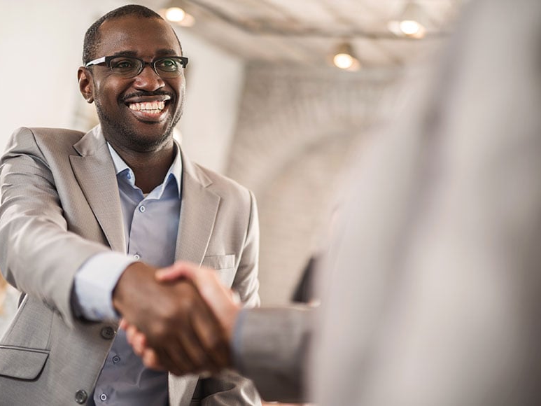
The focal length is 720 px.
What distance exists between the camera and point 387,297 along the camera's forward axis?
0.70 meters

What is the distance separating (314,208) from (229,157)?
3.56 ft

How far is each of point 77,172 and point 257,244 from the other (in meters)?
0.58

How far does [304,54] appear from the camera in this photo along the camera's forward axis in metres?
7.07

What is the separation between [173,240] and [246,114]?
6035 mm

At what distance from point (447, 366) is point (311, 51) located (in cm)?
643

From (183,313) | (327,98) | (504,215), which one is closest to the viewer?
(504,215)

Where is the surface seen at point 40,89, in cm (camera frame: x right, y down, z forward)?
(-177, -87, 556)

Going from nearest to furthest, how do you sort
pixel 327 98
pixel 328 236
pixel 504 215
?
pixel 504 215, pixel 328 236, pixel 327 98

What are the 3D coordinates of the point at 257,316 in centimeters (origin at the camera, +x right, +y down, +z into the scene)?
(-2, 17, 107)

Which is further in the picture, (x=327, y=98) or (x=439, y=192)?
(x=327, y=98)

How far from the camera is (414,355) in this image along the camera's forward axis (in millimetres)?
667

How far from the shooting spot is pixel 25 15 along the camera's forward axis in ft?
17.5

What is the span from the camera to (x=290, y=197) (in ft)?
25.8

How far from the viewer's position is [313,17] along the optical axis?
5.82 m

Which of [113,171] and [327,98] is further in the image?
[327,98]

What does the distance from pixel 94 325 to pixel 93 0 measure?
4814 millimetres

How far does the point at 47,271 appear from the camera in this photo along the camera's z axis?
132cm

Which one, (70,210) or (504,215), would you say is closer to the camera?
(504,215)

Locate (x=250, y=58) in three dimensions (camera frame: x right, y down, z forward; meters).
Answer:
(-0.22, -1.54, 7.70)

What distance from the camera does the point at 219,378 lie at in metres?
1.83

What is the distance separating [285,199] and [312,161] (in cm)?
52

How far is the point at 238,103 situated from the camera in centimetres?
792
